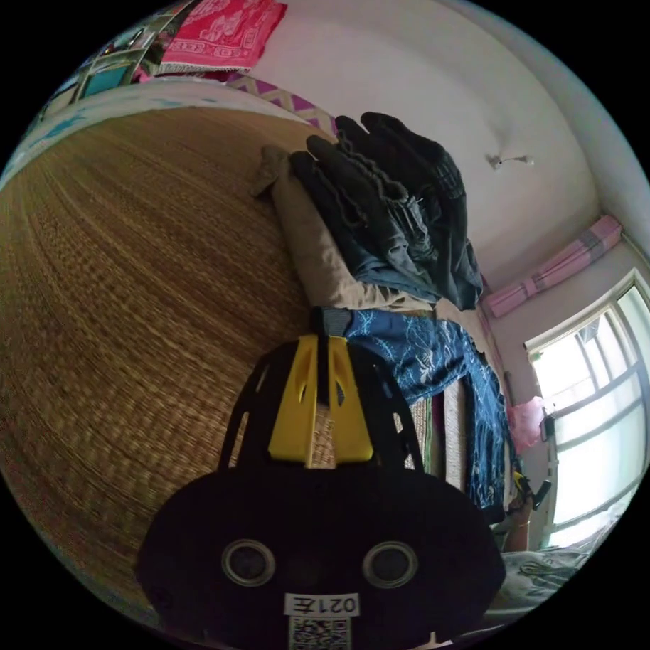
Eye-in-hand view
Is the distance from the camera to the point at [158, 391] greater than the distance to the point at [364, 411]? Return a boolean. -> true
Is the distance from the camera to the point at [186, 277] greater than the distance to the point at [443, 453]? Return a boolean. -> false
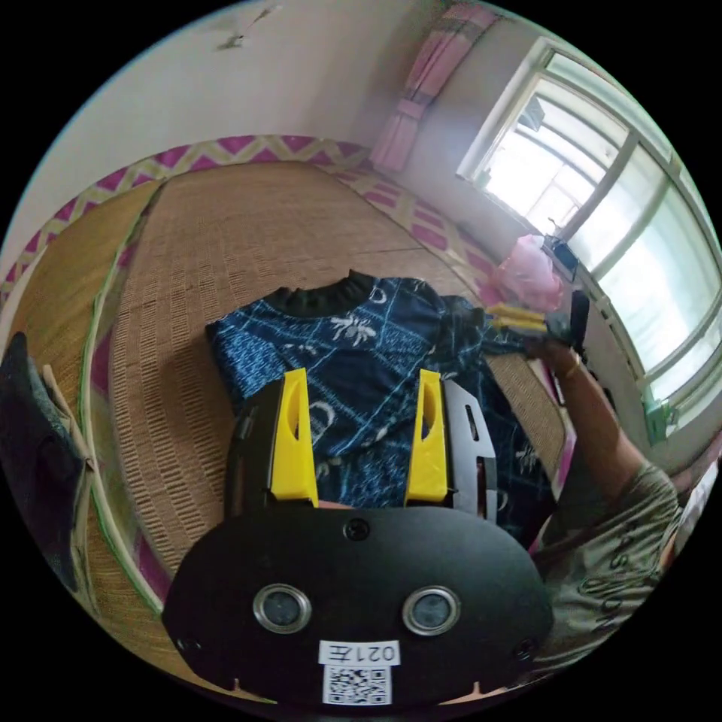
Is the distance from the camera to the point at [395, 521] greater than the distance to the point at [210, 494]? Return a boolean. -> false
Is the distance from the camera to the point at [499, 380] greater than the distance to the point at [248, 462]? Return a boolean. -> true
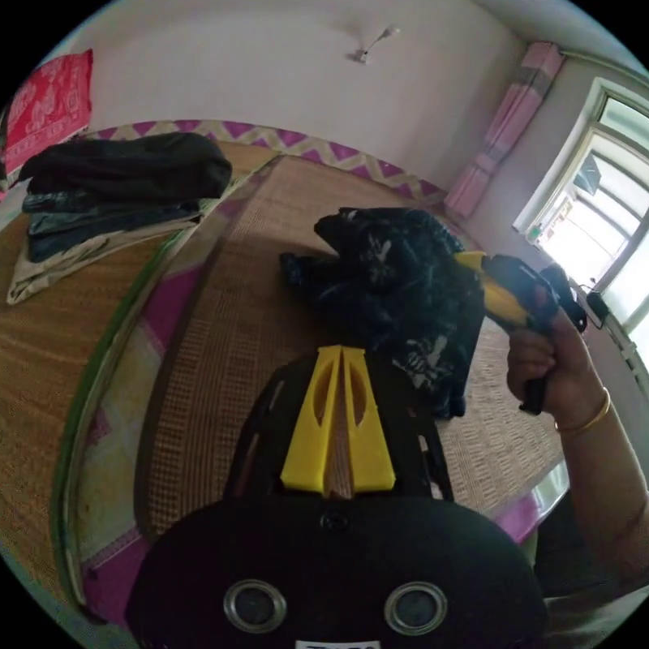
Is the distance from the camera to the point at [378, 389] greater than the distance to the point at [500, 460]? Return a boolean. -> false
Is the distance from the camera to the point at [358, 161] greater than the distance to the point at [307, 323]? Return a boolean. -> true
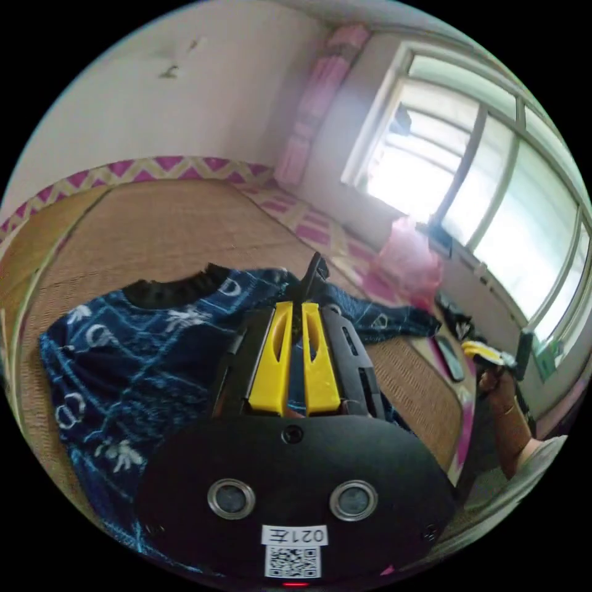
Is the distance from the camera to the point at [158, 247] greater than the distance to the point at [251, 158]? Return a boolean. -> false
Is the distance from the camera to the point at [354, 375] greater than the distance to the point at [246, 194]? Return a boolean. -> false
